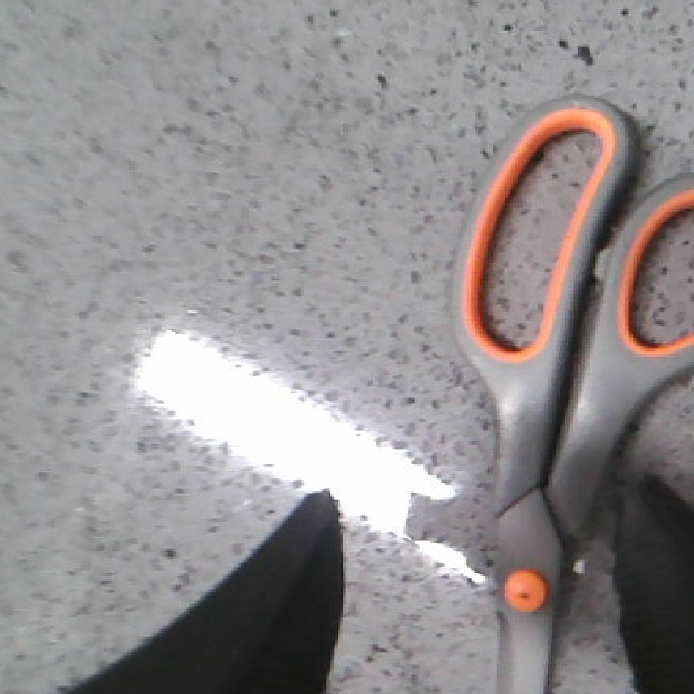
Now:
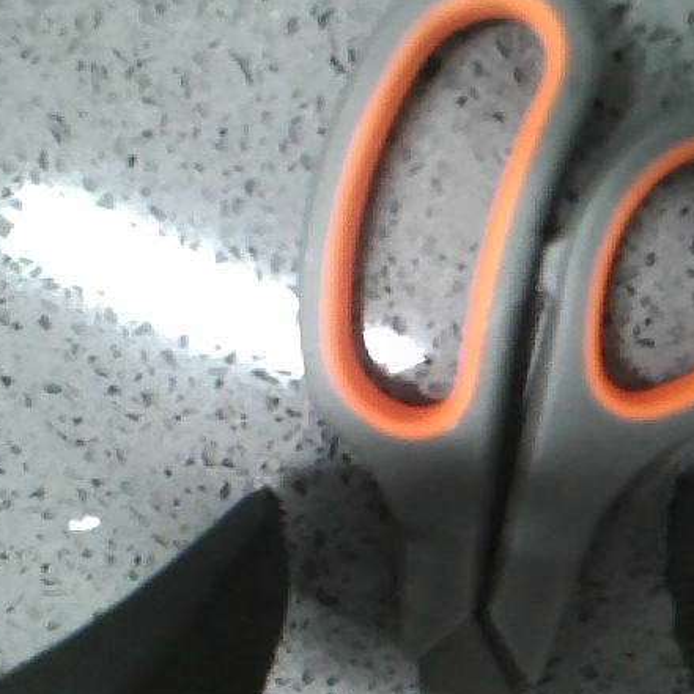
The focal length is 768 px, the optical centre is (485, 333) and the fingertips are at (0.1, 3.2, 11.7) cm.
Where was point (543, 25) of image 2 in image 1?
[603, 131]
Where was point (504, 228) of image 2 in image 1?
[574, 239]
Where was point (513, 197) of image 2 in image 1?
[580, 221]
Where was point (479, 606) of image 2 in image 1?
[544, 479]
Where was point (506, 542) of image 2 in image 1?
[563, 437]
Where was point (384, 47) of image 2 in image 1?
[512, 143]
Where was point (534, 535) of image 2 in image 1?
[581, 429]
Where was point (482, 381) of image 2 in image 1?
[555, 328]
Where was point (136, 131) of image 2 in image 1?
[367, 186]
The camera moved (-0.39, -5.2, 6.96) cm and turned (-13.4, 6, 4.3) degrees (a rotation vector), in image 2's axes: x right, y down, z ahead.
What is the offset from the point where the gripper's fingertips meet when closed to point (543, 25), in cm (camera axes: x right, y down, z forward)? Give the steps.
Same point in image 1: (603, 131)
Lens distortion: small
Without the rotation = (603, 131) rotated by (13.4, -6, -4.3) degrees = (505, -81)
Parallax in y = -81 - 25 = -106 px
Pixels from centre = -81 - 333 = -414 px
Depth = (focal length * move down - pixels from centre * move ahead) / parallax = (768 * (-5.2) - (-414) * 6.96) / (-106) = (-3993.6 - (-2881.44)) / (-106) = -1112.16 / (-106) = 10.5 cm
Right of the camera = (x - centre x) * depth / focal length = (543 - 485) * 10.5 / 768 = 0.8 cm
Down from the camera = (y - centre y) * depth / focal length = (25 - 333) * 10.5 / 768 = -4.2 cm
Offset = (right, down, depth) - fingertips = (0.8, -4.2, 10.5) - (0.1, 3.2, 11.7) = (0.7, -7.4, -1.2) cm
Between the fingers? no
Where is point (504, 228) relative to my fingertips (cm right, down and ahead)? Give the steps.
Same point in image 1: (574, 239)
Lens distortion: small
Without the rotation = (574, 239) rotated by (13.4, -6, -4.3) degrees = (481, 45)
Parallax in y = 45 - 228 = -183 px
Pixels from centre = 45 - 333 = -288 px
Depth = (focal length * move down - pixels from centre * move ahead) / parallax = (768 * (-5.2) - (-288) * 6.96) / (-183) = (-3993.6 - (-2004.48)) / (-183) = -1989.12 / (-183) = 10.9 cm
Right of the camera = (x - centre x) * depth / focal length = (504 - 485) * 10.9 / 768 = 0.3 cm
Down from the camera = (y - centre y) * depth / focal length = (228 - 333) * 10.9 / 768 = -1.5 cm
Offset = (right, down, depth) - fingertips = (0.3, -1.5, 10.9) - (0.1, 3.2, 11.7) = (0.2, -4.7, -0.8) cm
Between the fingers? no
